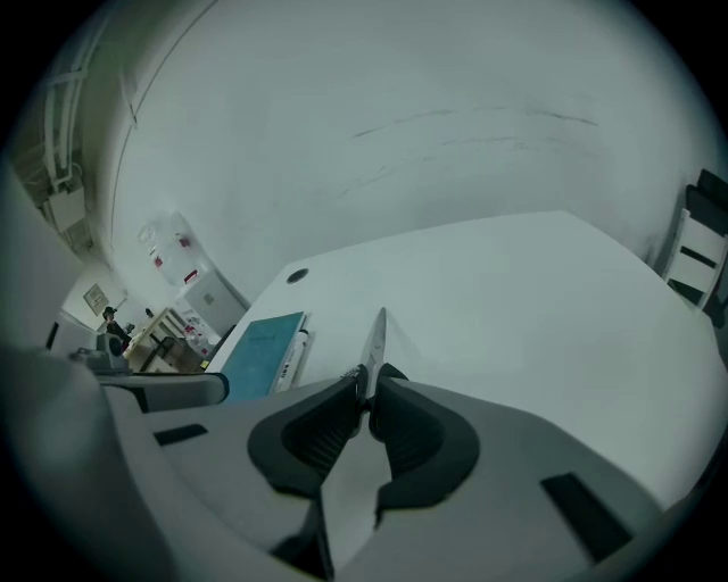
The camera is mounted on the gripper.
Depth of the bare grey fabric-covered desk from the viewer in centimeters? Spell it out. not visible
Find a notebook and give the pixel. (x=259, y=351)
